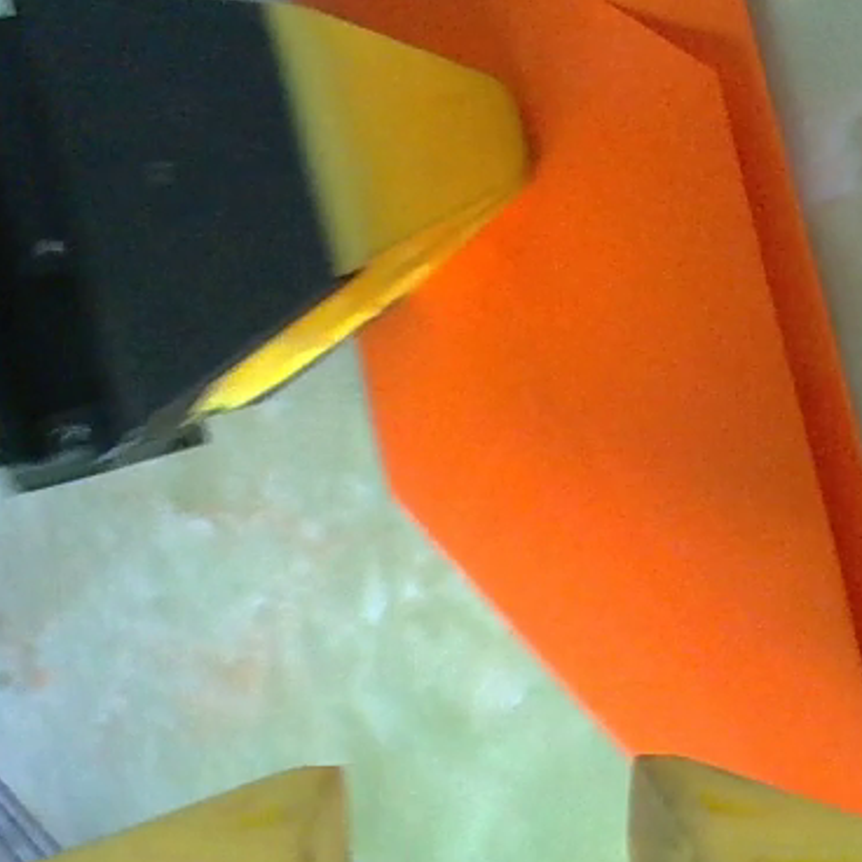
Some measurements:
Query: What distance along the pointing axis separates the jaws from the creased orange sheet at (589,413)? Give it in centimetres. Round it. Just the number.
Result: 6
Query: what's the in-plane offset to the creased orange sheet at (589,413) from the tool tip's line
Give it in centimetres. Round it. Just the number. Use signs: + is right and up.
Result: (2, 2)
